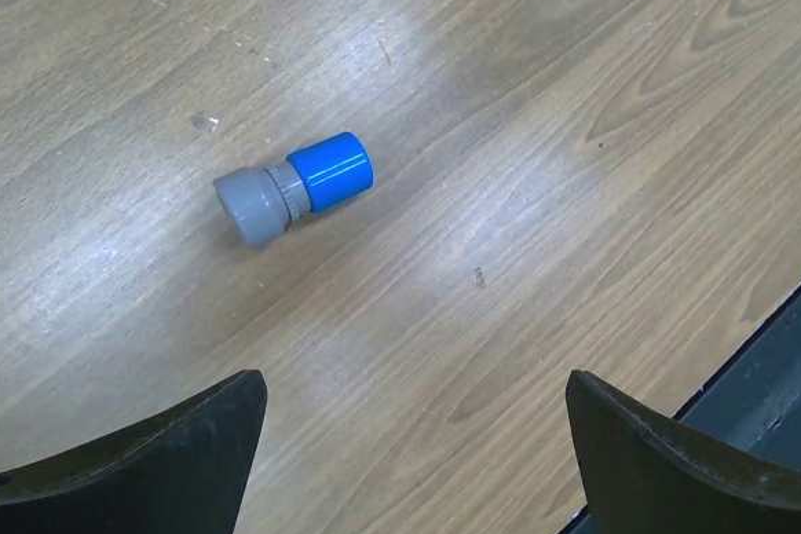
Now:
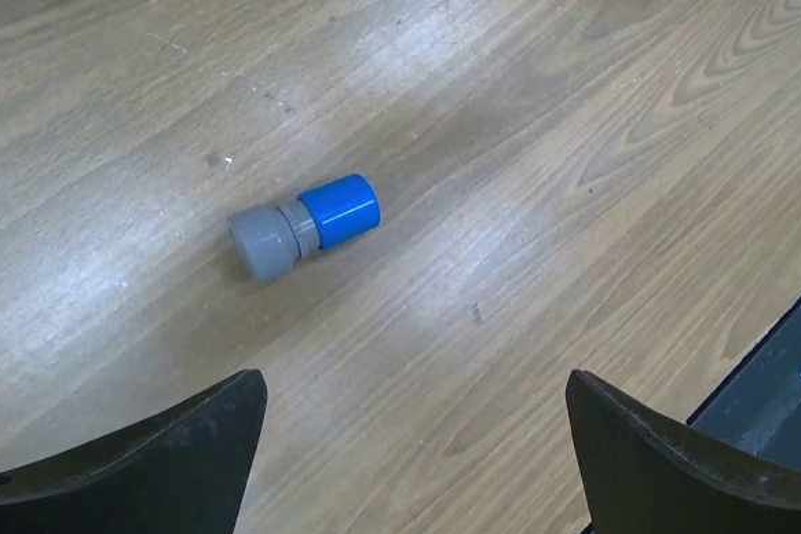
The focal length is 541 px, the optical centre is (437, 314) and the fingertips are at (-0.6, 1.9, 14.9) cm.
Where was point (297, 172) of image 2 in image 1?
[288, 132]
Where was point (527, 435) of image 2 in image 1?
[535, 401]
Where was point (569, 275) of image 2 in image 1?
[577, 236]
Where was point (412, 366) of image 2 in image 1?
[413, 332]
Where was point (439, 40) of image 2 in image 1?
out of view
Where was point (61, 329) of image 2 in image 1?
[52, 299]
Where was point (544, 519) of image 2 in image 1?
[553, 486]
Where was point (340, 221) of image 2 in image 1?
[331, 183]
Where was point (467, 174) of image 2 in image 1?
[467, 129]
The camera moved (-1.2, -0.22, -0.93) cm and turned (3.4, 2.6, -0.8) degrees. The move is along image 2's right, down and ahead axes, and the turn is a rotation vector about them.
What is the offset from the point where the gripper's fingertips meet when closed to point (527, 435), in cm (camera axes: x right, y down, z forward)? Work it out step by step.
Match in image 1: (535, 401)
Lens distortion: small
Corrected for the turn = (535, 401) rotated by (-3.4, -2.6, 0.8) degrees = (509, 435)
Disparity in x = 509 - 527 = -18 px
Pixels from centre = 509 - 437 = 72 px
Depth = (focal length * move right - pixels from centre * move ahead) / disparity = (541 * (-1.2) - 72 * (-0.93)) / (-18) = (-649.2 - (-66.96)) / (-18) = -582.24 / (-18) = 32.3 cm
Right of the camera = (x - centre x) * depth / focal length = (527 - 437) * 32.3 / 541 = 5.4 cm
Down from the camera = (y - centre y) * depth / focal length = (435 - 314) * 32.3 / 541 = 7.2 cm
From the fingertips = (right, down, depth) - fingertips = (5.4, 7.2, 32.3) - (-0.6, 1.9, 14.9) = (6.0, 5.3, 17.4) cm
Would the fingertips close on that exact spot? no
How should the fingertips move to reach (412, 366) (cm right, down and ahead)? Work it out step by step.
Match in image 1: (413, 332)
Lens distortion: small
Corrected for the turn = (413, 332) rotated by (-3.4, -2.6, 0.8) degrees = (388, 364)
Disparity in x = 388 - 412 = -24 px
Pixels from centre = 388 - 437 = -49 px
Depth = (focal length * move right - pixels from centre * move ahead) / disparity = (541 * (-1.2) - (-49) * (-0.93)) / (-24) = (-649.2 - 45.57) / (-24) = -694.77 / (-24) = 28.9 cm
Right of the camera = (x - centre x) * depth / focal length = (412 - 437) * 28.9 / 541 = -1.3 cm
Down from the camera = (y - centre y) * depth / focal length = (366 - 314) * 28.9 / 541 = 2.8 cm
From the fingertips = (right, down, depth) - fingertips = (-1.3, 2.8, 28.9) - (-0.6, 1.9, 14.9) = (-0.7, 0.9, 14.0) cm
Would the fingertips close on that exact spot? no
